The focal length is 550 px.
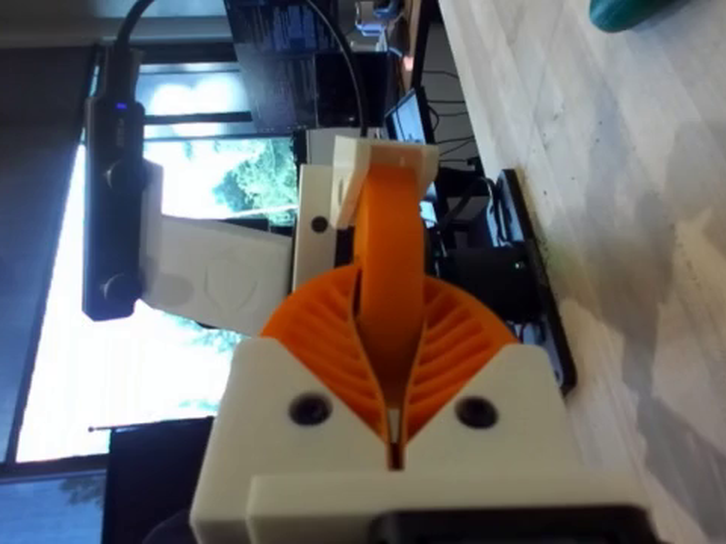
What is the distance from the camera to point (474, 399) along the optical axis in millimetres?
116

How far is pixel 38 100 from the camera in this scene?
291.8 cm

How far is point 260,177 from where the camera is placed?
10.069 feet

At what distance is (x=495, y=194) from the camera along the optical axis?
1.634 feet

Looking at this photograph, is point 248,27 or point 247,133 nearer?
point 248,27

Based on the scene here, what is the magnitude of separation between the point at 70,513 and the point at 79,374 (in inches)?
21.80

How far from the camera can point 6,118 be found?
284.5 cm

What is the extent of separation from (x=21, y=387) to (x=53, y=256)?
60.4cm

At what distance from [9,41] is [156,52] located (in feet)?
2.399

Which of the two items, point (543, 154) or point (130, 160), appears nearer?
point (130, 160)

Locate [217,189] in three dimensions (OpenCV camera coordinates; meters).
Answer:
(-0.793, -0.450, 3.028)

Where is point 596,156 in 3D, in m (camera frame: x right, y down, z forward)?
(0.143, -0.071, 0.335)

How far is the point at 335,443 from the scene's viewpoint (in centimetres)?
10.5

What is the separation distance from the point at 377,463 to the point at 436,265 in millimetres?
347

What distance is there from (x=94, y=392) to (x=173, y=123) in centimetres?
151.1

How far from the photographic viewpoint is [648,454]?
0.303 m

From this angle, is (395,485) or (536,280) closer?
(395,485)

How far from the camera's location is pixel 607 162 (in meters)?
0.323

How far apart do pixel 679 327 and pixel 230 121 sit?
10.173ft

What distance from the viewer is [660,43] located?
0.266 m

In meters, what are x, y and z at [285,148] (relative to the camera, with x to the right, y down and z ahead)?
(-0.439, -0.698, 3.133)

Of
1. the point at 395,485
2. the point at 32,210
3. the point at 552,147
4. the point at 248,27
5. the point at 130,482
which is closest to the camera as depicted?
the point at 395,485

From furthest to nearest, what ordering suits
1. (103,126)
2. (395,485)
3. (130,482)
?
1. (130,482)
2. (103,126)
3. (395,485)
